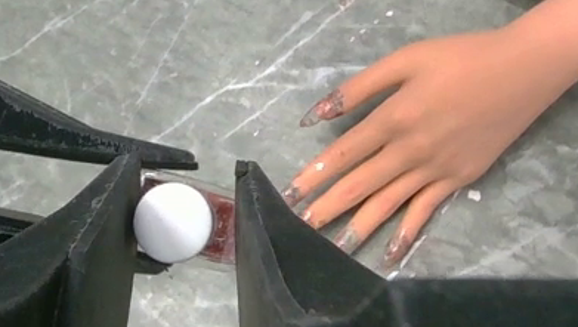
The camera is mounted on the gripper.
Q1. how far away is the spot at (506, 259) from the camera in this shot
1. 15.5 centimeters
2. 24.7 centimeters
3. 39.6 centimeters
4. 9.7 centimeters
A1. 3. 39.6 centimeters

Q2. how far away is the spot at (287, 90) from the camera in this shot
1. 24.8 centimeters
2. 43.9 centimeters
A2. 2. 43.9 centimeters

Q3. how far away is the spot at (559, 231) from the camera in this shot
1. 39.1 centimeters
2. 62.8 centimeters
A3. 1. 39.1 centimeters

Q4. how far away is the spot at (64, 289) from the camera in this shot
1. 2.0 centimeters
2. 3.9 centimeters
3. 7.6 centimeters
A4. 3. 7.6 centimeters

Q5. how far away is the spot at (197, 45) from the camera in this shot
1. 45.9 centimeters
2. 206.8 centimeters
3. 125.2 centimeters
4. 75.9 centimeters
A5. 1. 45.9 centimeters

